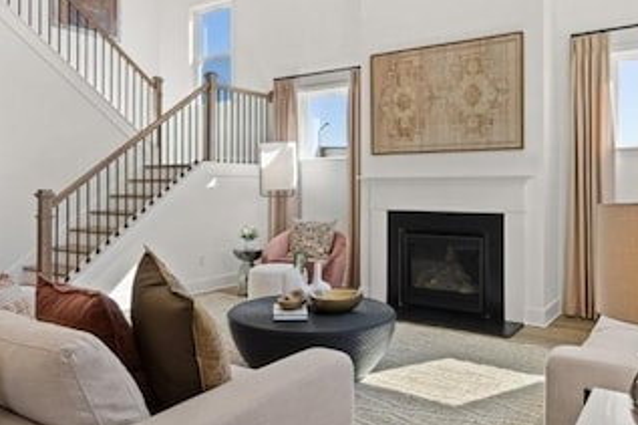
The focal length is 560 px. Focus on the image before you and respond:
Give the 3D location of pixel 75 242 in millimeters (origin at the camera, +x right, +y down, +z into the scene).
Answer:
(-2547, 304, 5919)

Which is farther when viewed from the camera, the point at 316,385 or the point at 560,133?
the point at 560,133

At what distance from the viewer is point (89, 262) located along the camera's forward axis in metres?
5.39

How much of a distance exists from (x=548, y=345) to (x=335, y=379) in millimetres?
2900

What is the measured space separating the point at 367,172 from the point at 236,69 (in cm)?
274

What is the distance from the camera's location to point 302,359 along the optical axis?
176 cm

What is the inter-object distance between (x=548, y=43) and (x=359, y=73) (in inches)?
81.3

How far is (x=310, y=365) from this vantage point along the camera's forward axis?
172 centimetres

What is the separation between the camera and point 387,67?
17.5 ft

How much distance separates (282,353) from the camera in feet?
9.74

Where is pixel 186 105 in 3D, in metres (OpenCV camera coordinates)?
(-1.48, -1.20, 6.24)

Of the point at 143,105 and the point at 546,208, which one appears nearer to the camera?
the point at 546,208

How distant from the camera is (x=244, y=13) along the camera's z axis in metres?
7.12

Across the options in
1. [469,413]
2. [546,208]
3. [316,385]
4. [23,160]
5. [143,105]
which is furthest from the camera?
[143,105]

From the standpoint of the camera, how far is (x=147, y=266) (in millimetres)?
1673

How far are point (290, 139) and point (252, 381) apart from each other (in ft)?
17.2

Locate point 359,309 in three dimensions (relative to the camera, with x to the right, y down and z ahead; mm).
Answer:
(240, 567, 3385)

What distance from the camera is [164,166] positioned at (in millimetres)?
6454

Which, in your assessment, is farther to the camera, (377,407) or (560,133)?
(560,133)

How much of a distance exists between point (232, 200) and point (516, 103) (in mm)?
3355

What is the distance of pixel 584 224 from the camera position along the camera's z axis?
15.8ft

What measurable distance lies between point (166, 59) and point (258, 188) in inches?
106

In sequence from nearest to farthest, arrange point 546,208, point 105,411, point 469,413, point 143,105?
1. point 105,411
2. point 469,413
3. point 546,208
4. point 143,105
